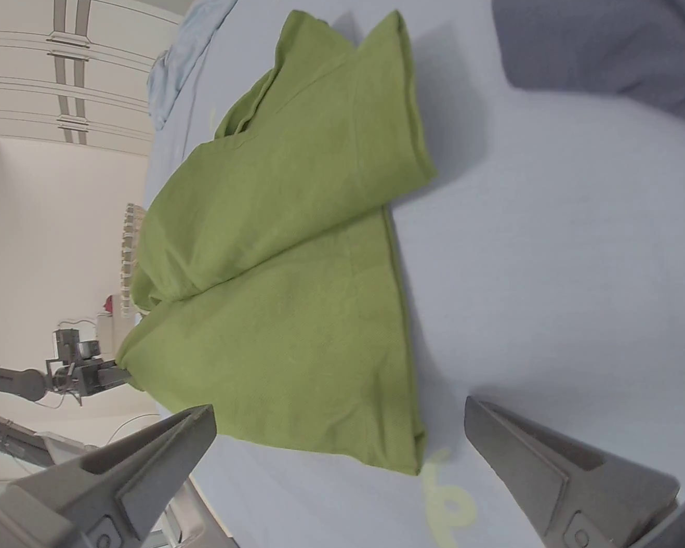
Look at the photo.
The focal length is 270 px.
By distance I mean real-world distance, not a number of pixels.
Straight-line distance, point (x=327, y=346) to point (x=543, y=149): 11.8 centimeters.
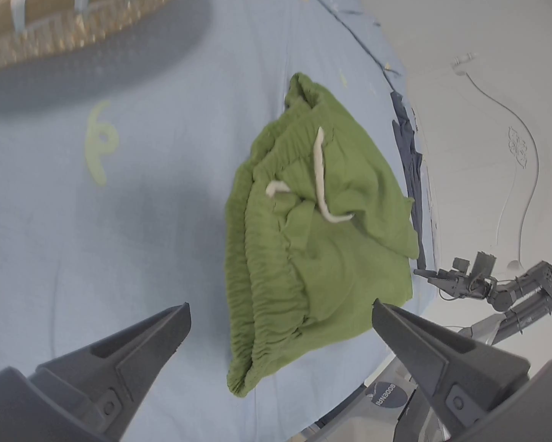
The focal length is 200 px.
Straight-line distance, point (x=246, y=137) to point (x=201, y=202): 7.2 centimeters.
